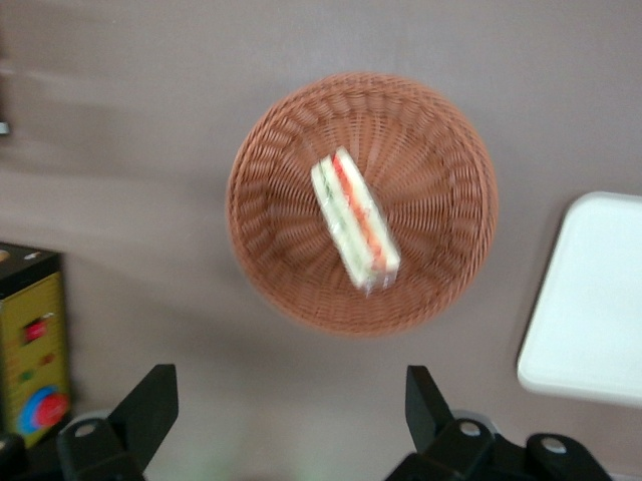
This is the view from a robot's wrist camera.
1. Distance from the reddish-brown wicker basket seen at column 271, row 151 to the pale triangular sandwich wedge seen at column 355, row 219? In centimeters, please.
approximately 13.0 cm
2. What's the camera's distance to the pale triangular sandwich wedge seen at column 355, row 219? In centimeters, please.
approximately 38.1 cm
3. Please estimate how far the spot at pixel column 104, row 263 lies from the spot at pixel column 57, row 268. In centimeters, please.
approximately 5.9 cm
